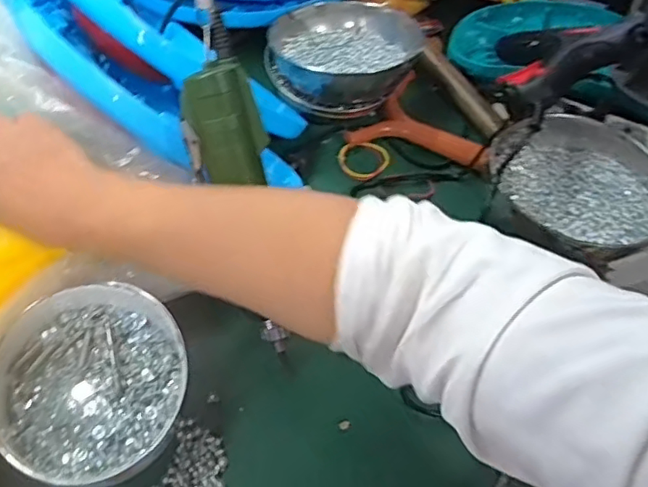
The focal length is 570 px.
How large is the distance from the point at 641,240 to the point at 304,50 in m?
0.356

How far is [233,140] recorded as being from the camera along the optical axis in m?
0.388

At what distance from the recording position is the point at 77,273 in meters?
0.423

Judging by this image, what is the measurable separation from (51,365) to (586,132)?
54.7cm

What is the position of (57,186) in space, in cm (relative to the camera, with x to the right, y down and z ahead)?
(-16.9, -3.6, 33.1)

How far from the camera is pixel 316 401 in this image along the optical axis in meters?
0.460

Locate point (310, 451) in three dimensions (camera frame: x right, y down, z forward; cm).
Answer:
(-1.5, 15.3, 44.3)

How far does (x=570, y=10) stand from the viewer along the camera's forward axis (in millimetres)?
701

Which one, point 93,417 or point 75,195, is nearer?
point 75,195

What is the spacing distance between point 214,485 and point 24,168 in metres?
0.261

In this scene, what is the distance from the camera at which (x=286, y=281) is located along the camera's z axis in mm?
334

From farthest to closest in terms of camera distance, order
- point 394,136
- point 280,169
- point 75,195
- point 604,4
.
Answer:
1. point 604,4
2. point 394,136
3. point 280,169
4. point 75,195

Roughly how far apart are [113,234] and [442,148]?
37.6 centimetres

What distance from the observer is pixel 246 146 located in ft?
1.284

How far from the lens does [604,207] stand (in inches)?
22.27

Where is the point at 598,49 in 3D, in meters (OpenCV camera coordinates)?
(0.237, -0.178, 0.572)

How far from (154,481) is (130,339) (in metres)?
0.106

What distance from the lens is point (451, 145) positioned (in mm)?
607

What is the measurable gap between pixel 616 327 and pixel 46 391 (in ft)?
1.215

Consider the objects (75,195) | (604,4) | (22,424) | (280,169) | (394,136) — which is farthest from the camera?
(604,4)

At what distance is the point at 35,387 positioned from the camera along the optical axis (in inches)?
16.17

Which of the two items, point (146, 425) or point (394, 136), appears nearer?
point (146, 425)

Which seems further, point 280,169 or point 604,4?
point 604,4
